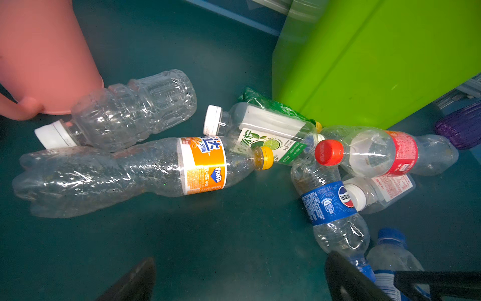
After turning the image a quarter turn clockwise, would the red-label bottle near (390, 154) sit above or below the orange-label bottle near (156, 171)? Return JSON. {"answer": "below"}
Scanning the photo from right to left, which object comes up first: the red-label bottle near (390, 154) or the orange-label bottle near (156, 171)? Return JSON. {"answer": "the red-label bottle"}
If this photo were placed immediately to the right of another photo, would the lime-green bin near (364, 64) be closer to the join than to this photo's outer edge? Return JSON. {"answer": "no"}
